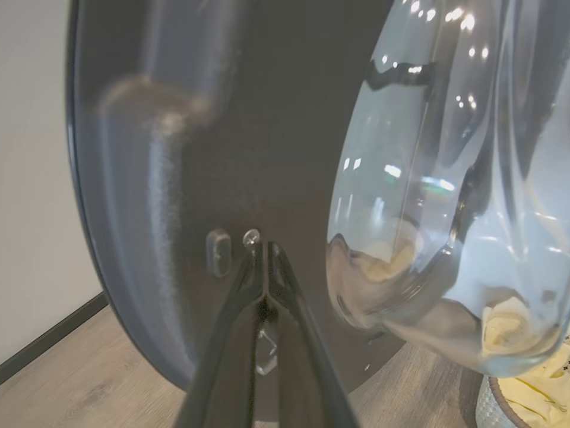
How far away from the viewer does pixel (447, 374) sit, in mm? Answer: Around 538 mm.
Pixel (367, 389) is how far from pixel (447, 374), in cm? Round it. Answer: Close to 15 cm.
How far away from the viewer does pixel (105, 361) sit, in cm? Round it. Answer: Estimated at 64 cm.
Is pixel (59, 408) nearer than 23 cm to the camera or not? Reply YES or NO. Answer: NO
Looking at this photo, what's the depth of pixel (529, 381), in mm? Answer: Around 433 mm.
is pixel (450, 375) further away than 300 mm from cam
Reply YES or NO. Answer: YES
